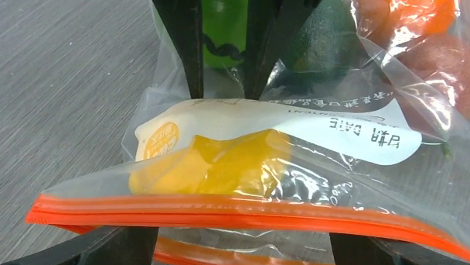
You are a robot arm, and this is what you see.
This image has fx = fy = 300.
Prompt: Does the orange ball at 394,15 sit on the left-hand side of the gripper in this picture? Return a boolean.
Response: False

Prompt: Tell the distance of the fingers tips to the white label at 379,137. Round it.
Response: Around 7 cm to the white label at 379,137.

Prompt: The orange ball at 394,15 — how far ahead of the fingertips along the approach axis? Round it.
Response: Estimated 12 cm.

